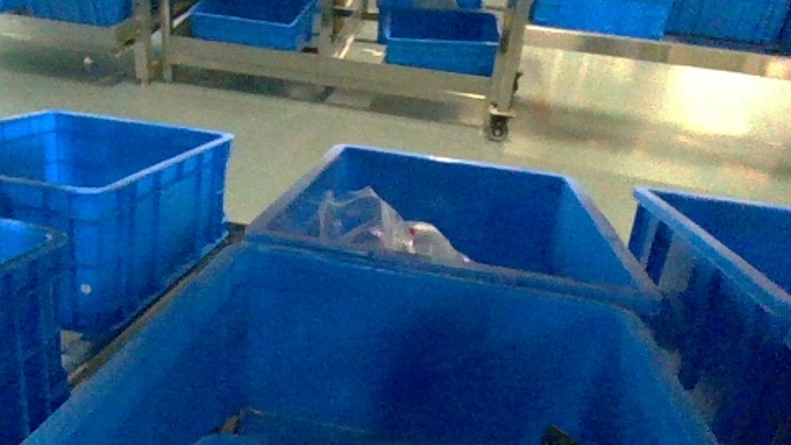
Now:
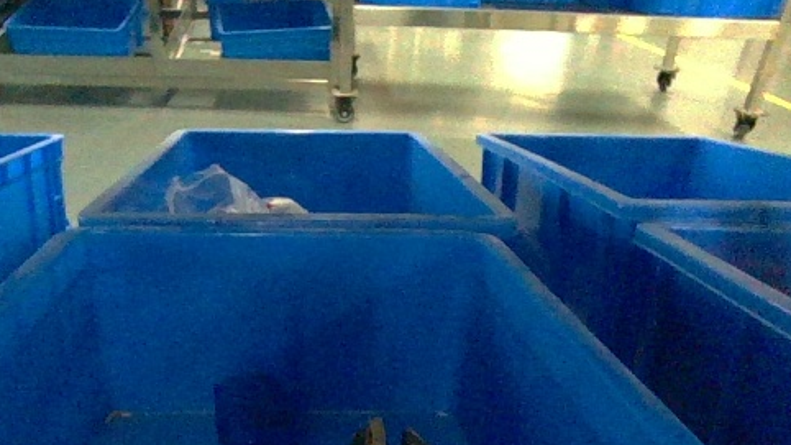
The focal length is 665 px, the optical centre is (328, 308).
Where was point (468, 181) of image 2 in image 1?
[616, 244]
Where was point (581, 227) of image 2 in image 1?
[730, 309]
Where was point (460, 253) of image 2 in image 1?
[597, 323]
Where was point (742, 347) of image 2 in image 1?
out of view
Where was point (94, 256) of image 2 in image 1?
[255, 269]
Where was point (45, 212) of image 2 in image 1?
[207, 204]
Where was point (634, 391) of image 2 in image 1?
out of view
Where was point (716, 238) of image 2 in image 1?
out of view
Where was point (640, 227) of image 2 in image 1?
out of view
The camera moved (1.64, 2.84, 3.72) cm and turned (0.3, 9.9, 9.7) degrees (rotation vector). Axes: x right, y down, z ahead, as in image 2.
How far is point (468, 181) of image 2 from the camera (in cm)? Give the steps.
Same point in image 1: (616, 244)
Lens distortion: small
With the camera's turn undone = (616, 244) rotated by (-0.3, -9.9, -9.7) degrees = (475, 215)
Disparity in y = 215 - 181 = 34 px
Pixels from centre = 215 - 308 = -93 px
Depth = (focal length * move down - pixels from centre * move ahead) / disparity = (665 * 2.84 - (-93) * 3.72) / 34 = (1888.6 - (-345.96)) / 34 = 2234.56 / 34 = 65.7 cm
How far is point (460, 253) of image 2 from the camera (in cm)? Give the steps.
Same point in image 1: (597, 323)
Lens distortion: small
With the camera's turn undone = (597, 323) rotated by (-0.3, -9.9, -9.7) degrees = (470, 292)
Disparity in y = 292 - 253 = 39 px
Pixels from centre = 292 - 308 = -16 px
Depth = (focal length * move down - pixels from centre * move ahead) / disparity = (665 * 2.84 - (-16) * 3.72) / 39 = (1888.6 - (-59.52)) / 39 = 1948.12 / 39 = 50.0 cm
